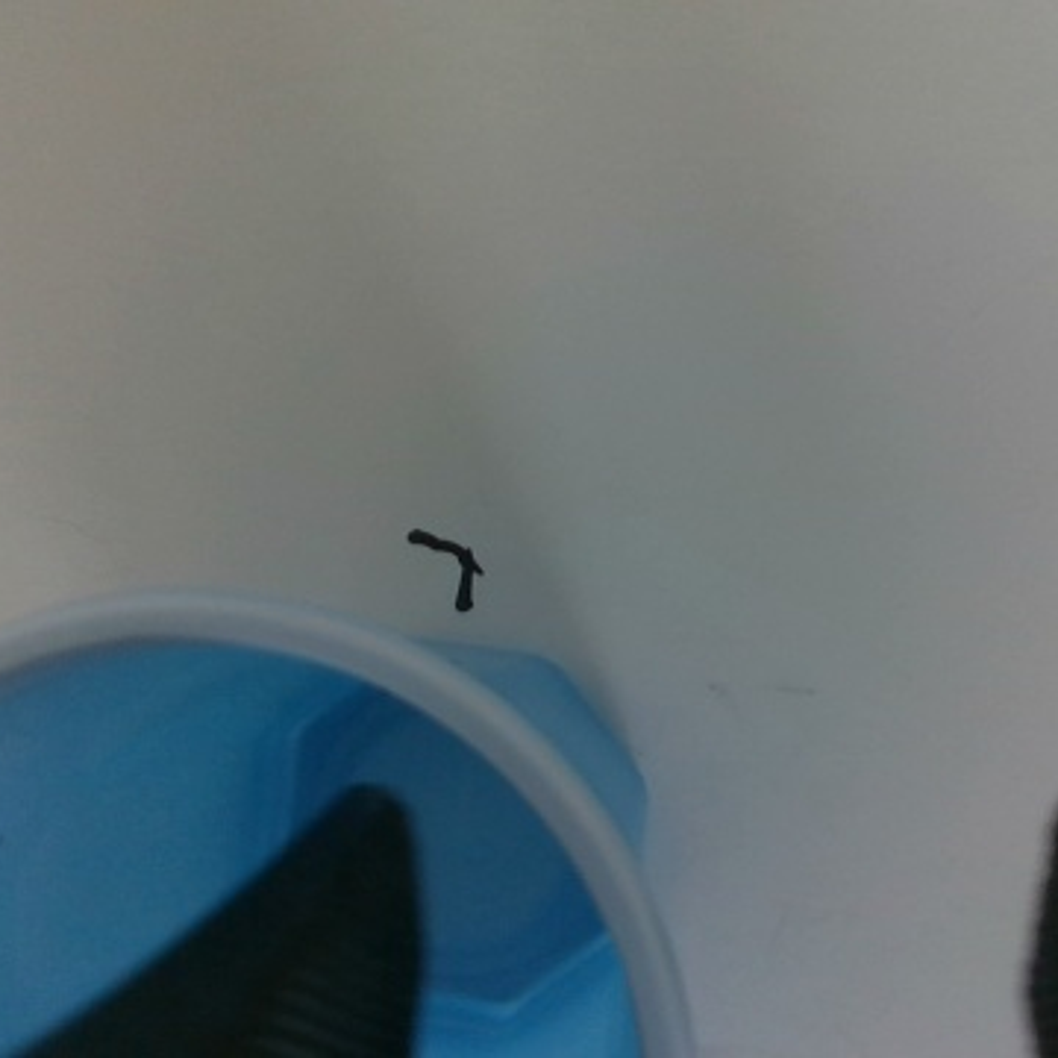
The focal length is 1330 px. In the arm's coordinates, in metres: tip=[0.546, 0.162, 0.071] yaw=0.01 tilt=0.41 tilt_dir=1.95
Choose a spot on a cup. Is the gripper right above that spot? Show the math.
Cup: pixel (189, 839)
Spot straight below the gripper: (777, 776)
Gap right in the picture ≈ -0.068 m
Gap up in the picture ≈ -0.005 m
Picture right, in the arm's axes = (cos(yaw), sin(yaw)) = (cos(0.01), sin(0.01)) = (1.000, 0.010)
Picture up, in the arm's axes = (-sin(yaw), cos(yaw)) = (-0.010, 1.000)
Move = gap right · picture right + gap up · picture up = -0.068 · (1.000, 0.010) + (-0.005) · (-0.010, 1.000) = (-0.068, -0.006) m
Target = tip + move = (0.546, 0.162) + (-0.068, -0.006) = (0.478, 0.156) m
Distance to move = √((-0.068)² + (-0.006)²) = 0.068 m
Lined up (within 0.02 m)? 0.068 ≥ 0.02, so no
